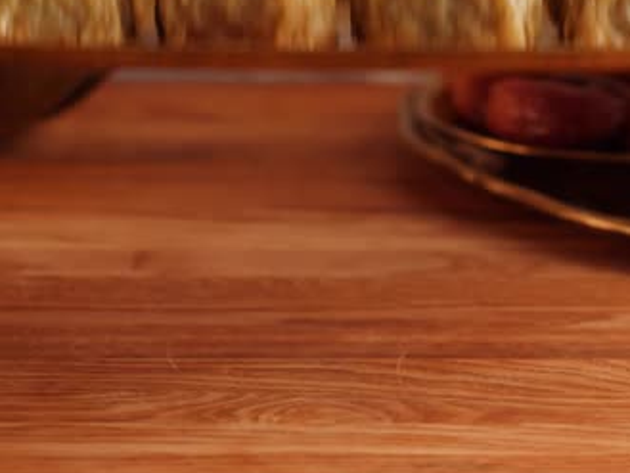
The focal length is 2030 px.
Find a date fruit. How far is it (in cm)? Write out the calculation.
Location: (554, 113)
Edge pixels: (485, 108), (625, 121)
Size in the image = sqrt((625 - 485)^2 + (121 - 108)^2) = 141 px
Physical size: about 3.8 cm
Depth = focal length * physical size / size in the image = 2030 * 3.8 / 141 = 54.7 cm
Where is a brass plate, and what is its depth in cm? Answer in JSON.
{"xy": [548, 54], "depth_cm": 38.9}
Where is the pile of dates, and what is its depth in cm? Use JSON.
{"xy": [611, 110], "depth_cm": 54.3}
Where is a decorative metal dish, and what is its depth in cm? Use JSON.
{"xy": [458, 131], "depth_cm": 55.7}
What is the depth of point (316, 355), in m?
0.445
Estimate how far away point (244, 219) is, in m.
0.528
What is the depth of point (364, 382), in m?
0.433
